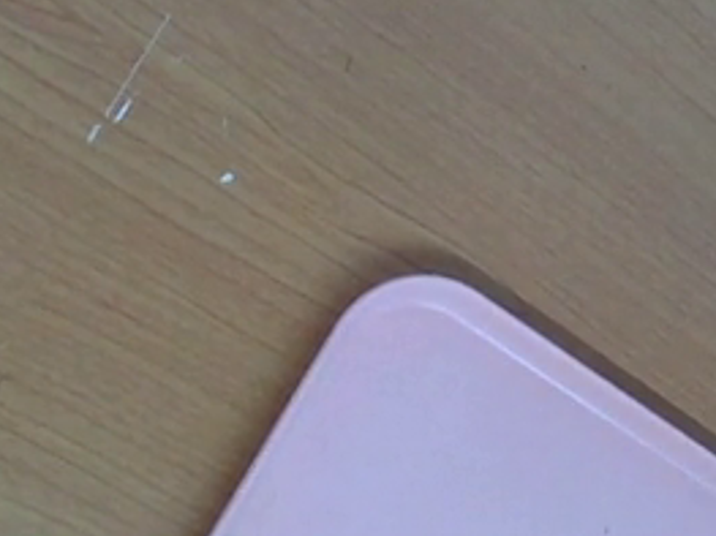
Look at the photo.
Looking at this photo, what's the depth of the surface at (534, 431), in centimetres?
I'd say 35.8 cm.
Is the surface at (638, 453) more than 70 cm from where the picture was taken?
no
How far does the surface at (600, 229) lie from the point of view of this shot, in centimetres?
37.5 cm from the camera.
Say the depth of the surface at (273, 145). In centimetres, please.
I'd estimate 34.6 cm.
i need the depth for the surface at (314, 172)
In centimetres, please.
It's about 34.9 cm away.
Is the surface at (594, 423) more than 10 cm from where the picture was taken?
yes
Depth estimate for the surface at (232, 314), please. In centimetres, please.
About 33.7 cm.
